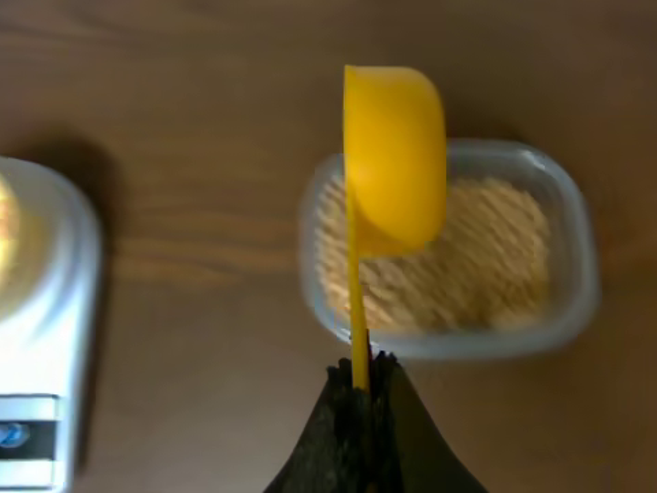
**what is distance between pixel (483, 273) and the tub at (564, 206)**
6.1 cm

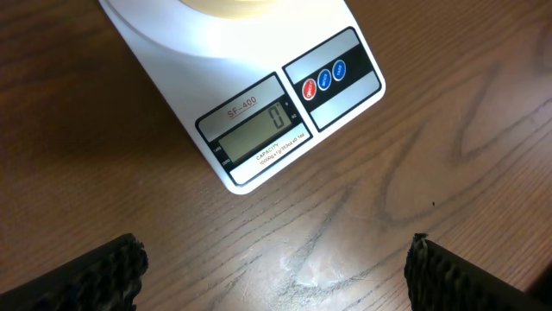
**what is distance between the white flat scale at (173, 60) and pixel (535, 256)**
38.0 cm

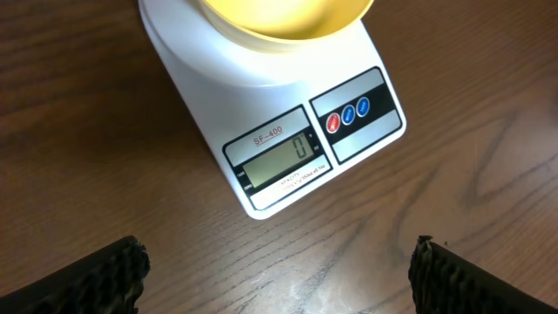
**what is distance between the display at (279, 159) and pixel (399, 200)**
11.9 cm

